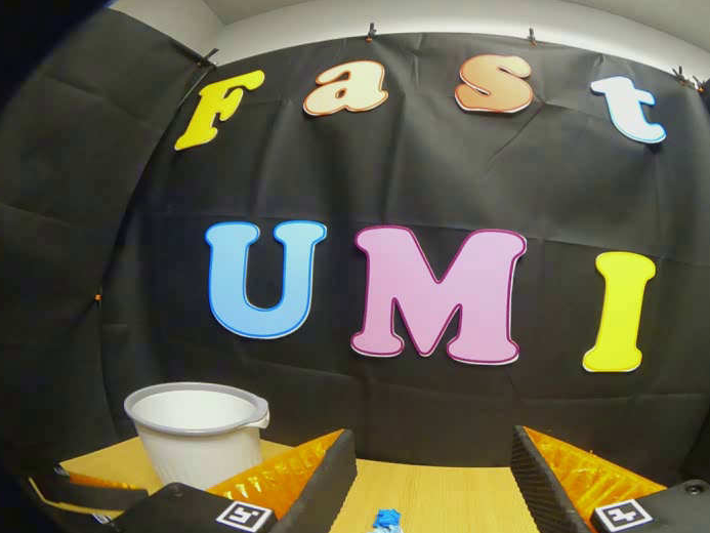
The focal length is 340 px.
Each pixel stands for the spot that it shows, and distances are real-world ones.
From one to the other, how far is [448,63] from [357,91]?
0.870 ft

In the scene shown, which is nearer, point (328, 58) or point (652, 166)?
point (652, 166)

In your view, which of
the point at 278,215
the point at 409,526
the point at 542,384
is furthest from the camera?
the point at 278,215

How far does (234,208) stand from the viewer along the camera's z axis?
754 mm

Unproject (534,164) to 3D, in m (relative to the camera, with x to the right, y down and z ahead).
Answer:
(0.370, -0.262, 0.599)

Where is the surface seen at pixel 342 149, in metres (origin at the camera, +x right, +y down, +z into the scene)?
(-0.040, -0.304, 0.711)

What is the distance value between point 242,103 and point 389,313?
0.80 metres

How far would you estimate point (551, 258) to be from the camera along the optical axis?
0.56 metres

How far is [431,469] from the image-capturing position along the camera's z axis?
0.55 meters

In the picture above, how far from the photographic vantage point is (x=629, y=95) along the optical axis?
0.56 metres

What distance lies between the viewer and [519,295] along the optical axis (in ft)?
1.83

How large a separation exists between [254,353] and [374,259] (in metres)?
0.36

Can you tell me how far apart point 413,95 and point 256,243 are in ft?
1.78

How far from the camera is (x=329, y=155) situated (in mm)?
718

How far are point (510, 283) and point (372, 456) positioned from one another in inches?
20.13

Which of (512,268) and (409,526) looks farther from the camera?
(512,268)

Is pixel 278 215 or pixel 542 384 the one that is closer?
pixel 542 384

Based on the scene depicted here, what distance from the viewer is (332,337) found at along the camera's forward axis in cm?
65.0

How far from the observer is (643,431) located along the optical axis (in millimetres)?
421

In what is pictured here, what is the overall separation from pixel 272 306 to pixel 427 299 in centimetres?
33.4

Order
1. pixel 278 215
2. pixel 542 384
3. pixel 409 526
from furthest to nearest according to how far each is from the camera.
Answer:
pixel 278 215 > pixel 542 384 > pixel 409 526

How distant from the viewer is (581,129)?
0.58 m

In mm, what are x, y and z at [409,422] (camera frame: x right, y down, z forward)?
(96, 356, 584)
